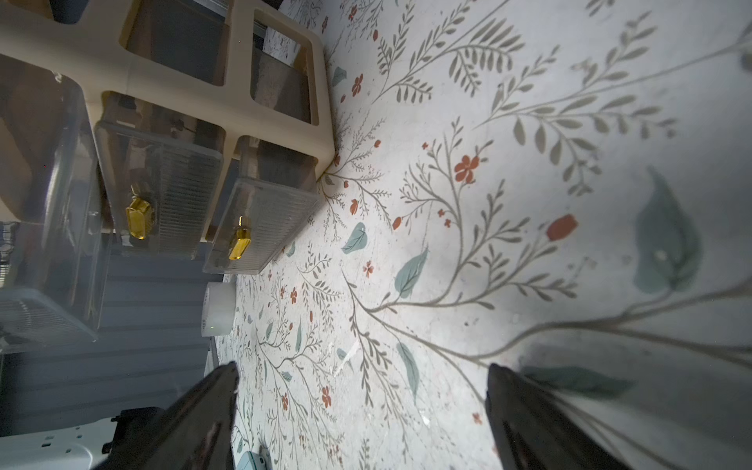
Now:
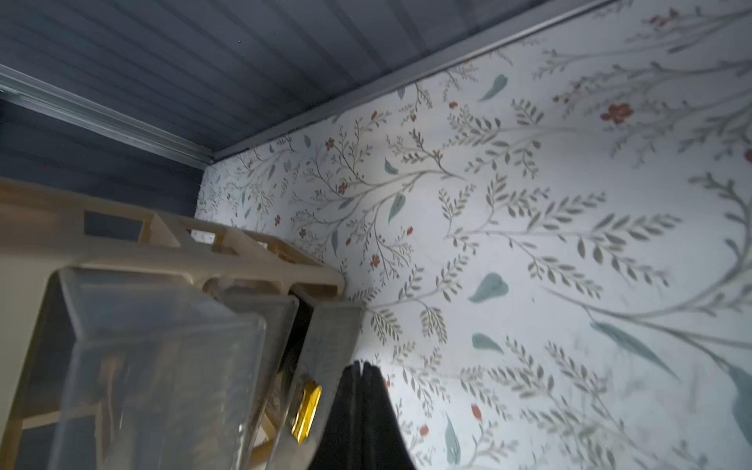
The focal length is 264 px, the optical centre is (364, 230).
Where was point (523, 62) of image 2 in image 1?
out of view
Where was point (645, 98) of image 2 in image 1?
out of view
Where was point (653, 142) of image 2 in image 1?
out of view
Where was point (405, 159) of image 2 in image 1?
out of view
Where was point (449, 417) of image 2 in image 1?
[660, 172]
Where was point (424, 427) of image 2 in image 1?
[563, 218]
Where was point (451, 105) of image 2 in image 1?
out of view
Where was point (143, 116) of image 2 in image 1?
out of view
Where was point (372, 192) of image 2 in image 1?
out of view
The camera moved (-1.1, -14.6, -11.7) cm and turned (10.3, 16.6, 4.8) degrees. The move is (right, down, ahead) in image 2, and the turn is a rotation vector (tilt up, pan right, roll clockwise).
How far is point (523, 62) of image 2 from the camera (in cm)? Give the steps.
Same point in image 1: out of view, so can't triangulate
Estimated depth ≈ 22.6 cm
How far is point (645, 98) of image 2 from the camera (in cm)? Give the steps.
Same point in image 1: out of view, so can't triangulate
Estimated depth ≈ 17.2 cm
